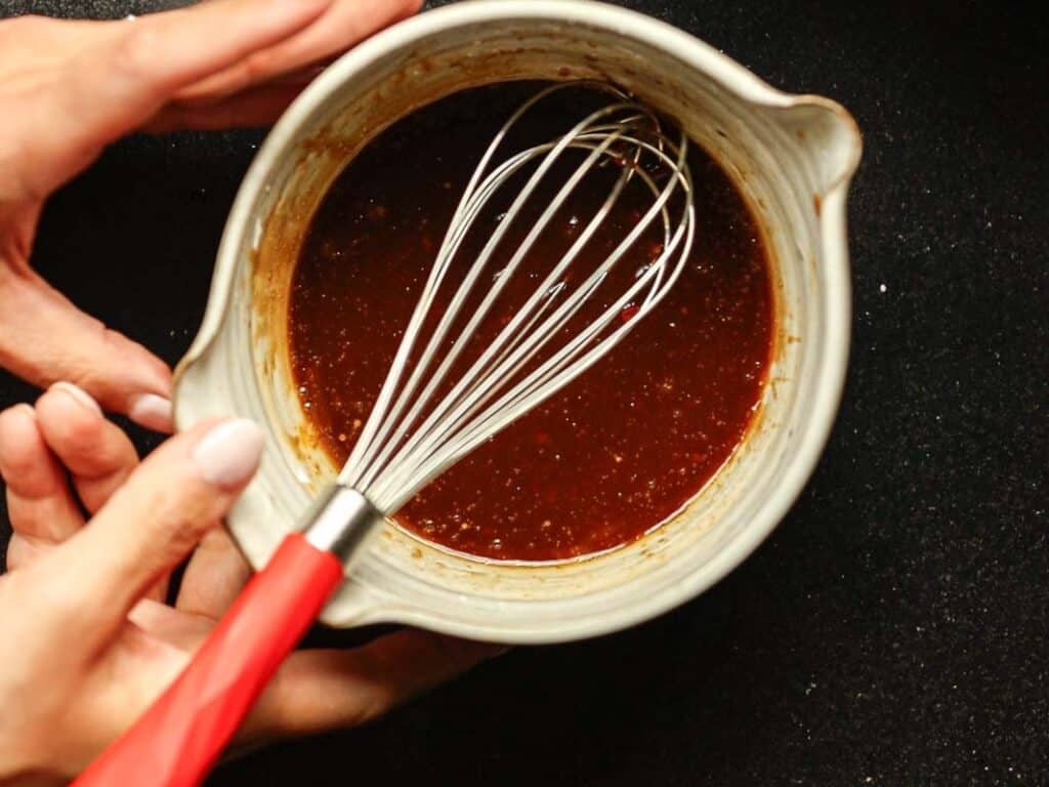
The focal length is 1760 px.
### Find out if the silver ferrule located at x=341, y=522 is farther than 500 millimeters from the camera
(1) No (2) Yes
1

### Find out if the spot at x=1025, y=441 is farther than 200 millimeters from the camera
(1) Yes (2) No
1

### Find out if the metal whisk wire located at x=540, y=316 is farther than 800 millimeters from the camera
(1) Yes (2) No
2

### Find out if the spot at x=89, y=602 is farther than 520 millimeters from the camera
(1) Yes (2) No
2

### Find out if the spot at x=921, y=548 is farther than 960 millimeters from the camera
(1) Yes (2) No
2

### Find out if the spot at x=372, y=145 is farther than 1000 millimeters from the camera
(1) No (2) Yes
1

